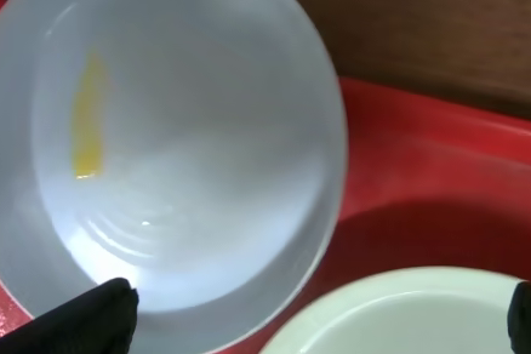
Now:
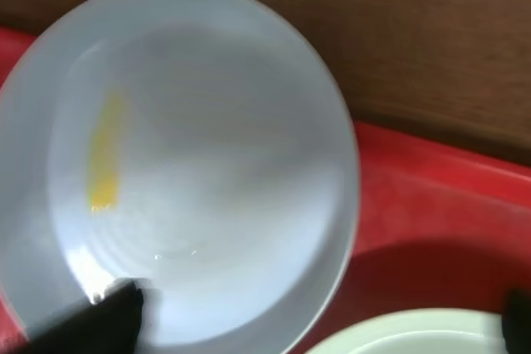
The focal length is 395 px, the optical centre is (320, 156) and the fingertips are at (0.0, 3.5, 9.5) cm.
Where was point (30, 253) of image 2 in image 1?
[18, 224]
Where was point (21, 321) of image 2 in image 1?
[13, 294]
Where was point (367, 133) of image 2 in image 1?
[360, 91]
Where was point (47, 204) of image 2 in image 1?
[33, 173]
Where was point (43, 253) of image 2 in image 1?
[30, 222]
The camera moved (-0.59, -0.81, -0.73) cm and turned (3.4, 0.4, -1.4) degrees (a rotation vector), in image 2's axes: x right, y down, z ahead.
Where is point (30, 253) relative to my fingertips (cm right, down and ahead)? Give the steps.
Same point in image 1: (18, 224)
Lens distortion: small
Corrected for the turn = (18, 224) rotated by (-3.4, -0.4, 1.4) degrees = (8, 241)
Disparity in x = 8 - 30 = -22 px
Pixels from centre = 8 - 320 = -312 px
Depth = (focal length * move right - pixels from centre * move ahead) / disparity = (395 * (-0.59) - (-312) * (-0.73)) / (-22) = (-233.05 - 227.76) / (-22) = -460.81 / (-22) = 20.9 cm
Right of the camera ~ -15.5 cm
Down from the camera ~ 5.3 cm
From the fingertips = (right, down, depth) - fingertips = (-15.5, 5.3, 20.9) - (0.0, 3.5, 9.5) = (-15.5, 1.8, 11.4) cm
Is that point where the fingertips would close? no
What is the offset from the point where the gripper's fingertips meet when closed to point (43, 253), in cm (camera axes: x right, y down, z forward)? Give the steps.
Same point in image 1: (30, 222)
Lens distortion: small
Corrected for the turn = (30, 222) rotated by (-3.4, -0.4, 1.4) degrees = (21, 239)
Disparity in x = 21 - 43 = -22 px
Pixels from centre = 21 - 320 = -299 px
Depth = (focal length * move right - pixels from centre * move ahead) / disparity = (395 * (-0.59) - (-299) * (-0.73)) / (-22) = (-233.05 - 218.27) / (-22) = -451.32 / (-22) = 20.5 cm
Right of the camera ~ -14.6 cm
Down from the camera ~ 5.1 cm
From the fingertips = (right, down, depth) - fingertips = (-14.6, 5.1, 20.5) - (0.0, 3.5, 9.5) = (-14.6, 1.6, 11.0) cm
Is that point where the fingertips would close? no
